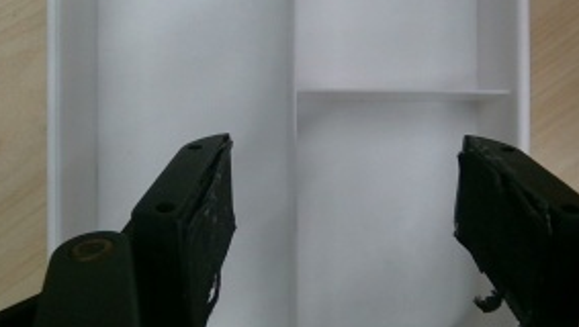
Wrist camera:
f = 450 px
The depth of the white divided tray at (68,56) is 16 cm.
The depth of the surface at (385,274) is 17 cm.
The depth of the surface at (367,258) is 17 cm.
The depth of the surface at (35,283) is 17 cm.
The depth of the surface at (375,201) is 17 cm.
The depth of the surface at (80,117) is 16 cm.
